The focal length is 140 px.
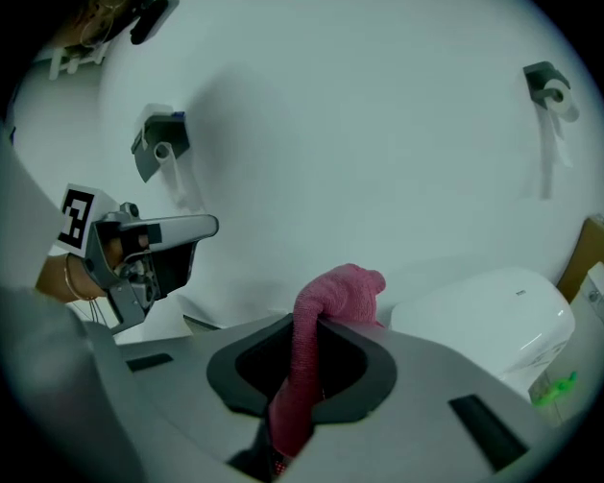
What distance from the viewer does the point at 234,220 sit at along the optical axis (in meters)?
0.39

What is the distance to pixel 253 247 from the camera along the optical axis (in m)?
0.42

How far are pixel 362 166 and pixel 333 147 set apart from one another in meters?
0.07

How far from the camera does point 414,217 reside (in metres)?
0.26

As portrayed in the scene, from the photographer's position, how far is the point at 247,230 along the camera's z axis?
394 mm

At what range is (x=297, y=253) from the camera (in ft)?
1.27

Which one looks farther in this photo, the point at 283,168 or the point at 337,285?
the point at 283,168

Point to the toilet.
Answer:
(491, 317)

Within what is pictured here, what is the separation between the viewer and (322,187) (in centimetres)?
29.0

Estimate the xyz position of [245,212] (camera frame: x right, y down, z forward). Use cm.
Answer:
(-15.0, -7.6, 36.6)

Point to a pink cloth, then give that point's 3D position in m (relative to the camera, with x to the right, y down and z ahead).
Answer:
(334, 296), at (0.024, 0.040, 0.102)

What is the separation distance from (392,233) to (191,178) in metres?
0.56

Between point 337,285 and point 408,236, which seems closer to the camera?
point 337,285

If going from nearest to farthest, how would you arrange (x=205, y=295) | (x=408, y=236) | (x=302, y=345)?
(x=302, y=345), (x=408, y=236), (x=205, y=295)

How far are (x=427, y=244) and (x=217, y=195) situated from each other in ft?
1.82

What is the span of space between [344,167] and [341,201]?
0.07 m

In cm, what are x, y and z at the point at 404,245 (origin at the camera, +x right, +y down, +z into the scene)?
(24.1, 0.9, 29.8)

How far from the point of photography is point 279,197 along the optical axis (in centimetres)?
32.3

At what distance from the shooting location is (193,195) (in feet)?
1.25
